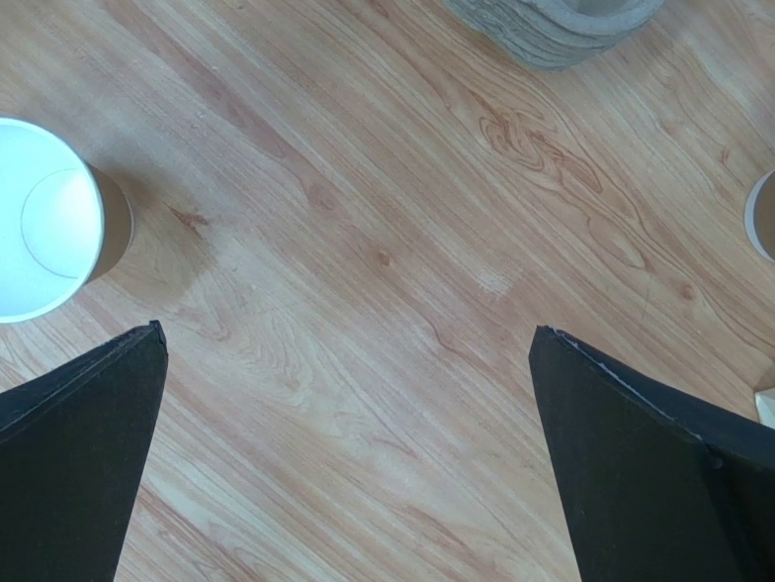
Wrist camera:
Measured from the camera, the paper cup near column 13, row 217 is 0.351m away.
Taken left-right from the claw, the paper cup near column 13, row 217 is located 0.186m to the left.
